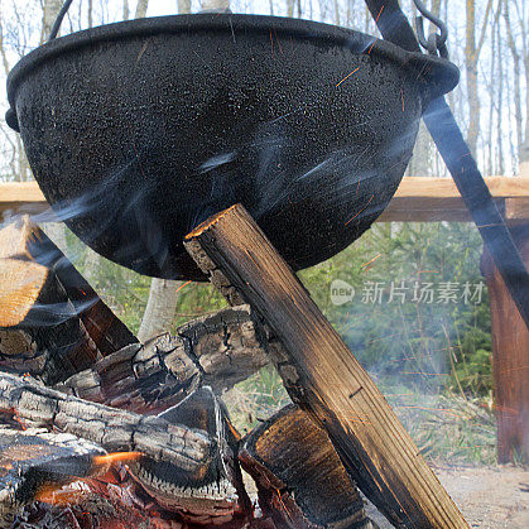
The cauldron rim: how long?
Answer: approximately 33.9 cm
depth from camera for the cauldron rim
Answer: approximately 64.3 cm
Measure how far the split firewood seen at (349, 409) and the cauldron rim seen at (279, 27) are from each other.
Answer: approximately 31.2 cm
What depth would a depth sensor at the camera report for the black cast iron cauldron?
Answer: approximately 66.0 cm
